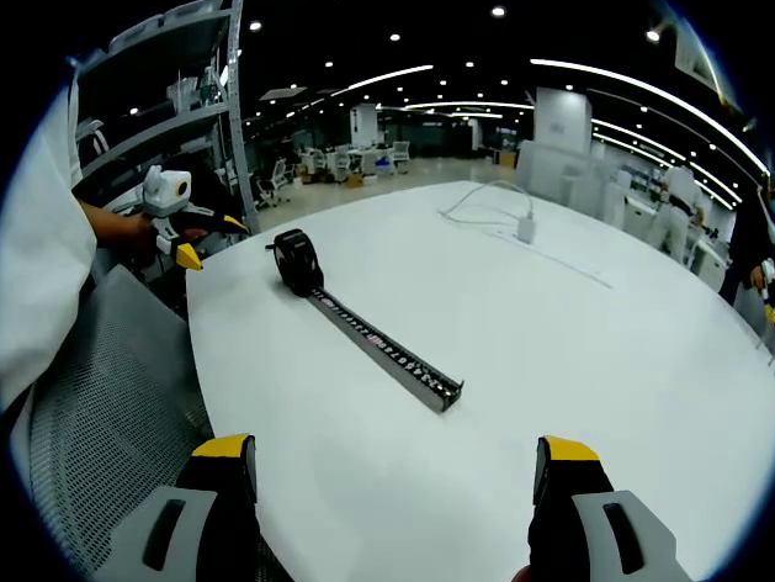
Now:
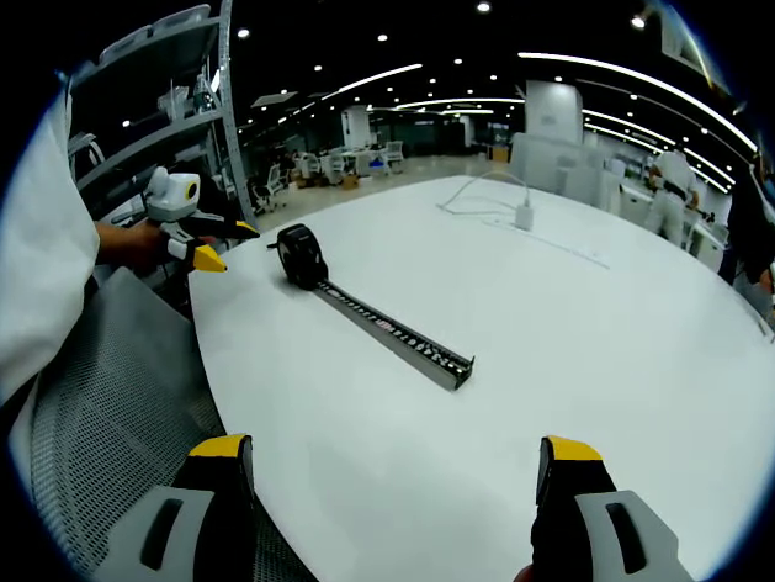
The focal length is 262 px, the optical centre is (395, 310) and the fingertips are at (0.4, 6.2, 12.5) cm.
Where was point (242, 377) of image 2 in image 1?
[234, 384]
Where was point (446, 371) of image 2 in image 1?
[434, 393]
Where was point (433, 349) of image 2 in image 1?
[423, 369]
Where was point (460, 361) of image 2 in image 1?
[449, 383]
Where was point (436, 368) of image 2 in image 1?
[425, 389]
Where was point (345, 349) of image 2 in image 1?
[336, 362]
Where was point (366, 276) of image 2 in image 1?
[361, 286]
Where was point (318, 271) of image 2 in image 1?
[313, 279]
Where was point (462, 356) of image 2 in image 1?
[452, 379]
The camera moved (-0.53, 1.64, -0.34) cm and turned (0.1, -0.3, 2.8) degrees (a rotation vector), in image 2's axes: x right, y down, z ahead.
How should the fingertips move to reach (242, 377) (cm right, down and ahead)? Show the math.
In image 1: (234, 384)
Lens distortion: too large to triangulate
Depth by eye ~ 22.3 cm
Right of the camera ~ -15.4 cm
Down from the camera ~ 6.8 cm
From the fingertips = (right, down, depth) - fingertips = (-15.4, 6.8, 22.3) - (0.4, 6.2, 12.5) = (-15.8, 0.6, 9.8) cm
Would closing now pinch that exact spot? no
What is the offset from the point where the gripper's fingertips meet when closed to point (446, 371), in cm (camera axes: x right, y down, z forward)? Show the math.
In image 1: (434, 393)
Lens distortion: too large to triangulate
Depth by eye ~ 20.8 cm
Right of the camera ~ 4.2 cm
Down from the camera ~ 5.1 cm
From the fingertips = (right, down, depth) - fingertips = (4.2, 5.1, 20.8) - (0.4, 6.2, 12.5) = (3.8, -1.1, 8.3) cm
Would closing now pinch that exact spot? no
